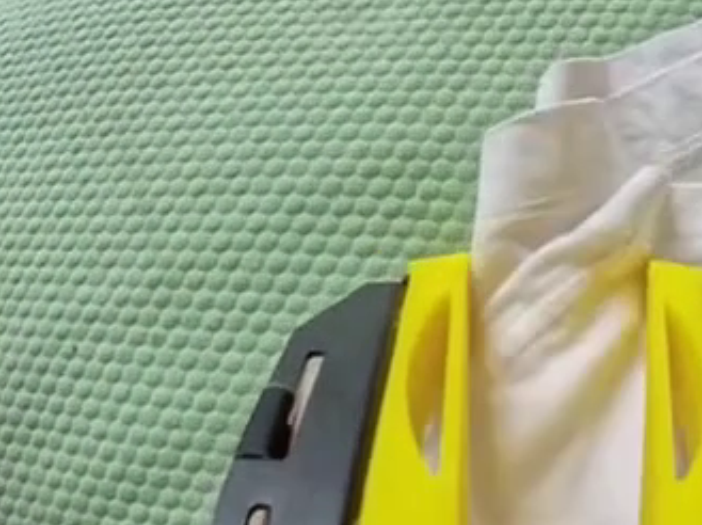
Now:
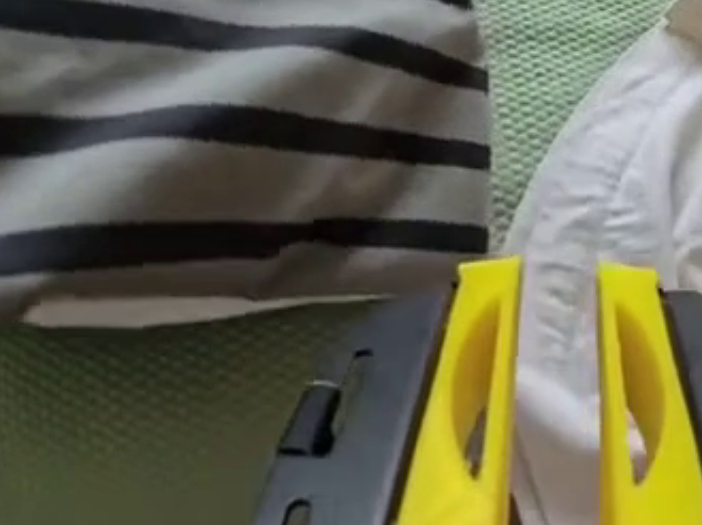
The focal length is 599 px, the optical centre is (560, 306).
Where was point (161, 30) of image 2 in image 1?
out of view
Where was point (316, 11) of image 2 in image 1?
out of view
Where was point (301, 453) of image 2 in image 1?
on the gripper
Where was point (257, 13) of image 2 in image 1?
out of view
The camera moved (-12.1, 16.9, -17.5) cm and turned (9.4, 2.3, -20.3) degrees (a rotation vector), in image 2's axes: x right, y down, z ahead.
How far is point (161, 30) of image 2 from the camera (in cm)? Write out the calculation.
Same point in image 1: out of view, so can't triangulate
Depth by eye ≈ 13.1 cm
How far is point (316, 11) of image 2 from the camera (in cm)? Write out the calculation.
Same point in image 1: out of view, so can't triangulate
Depth by eye ≈ 16.6 cm
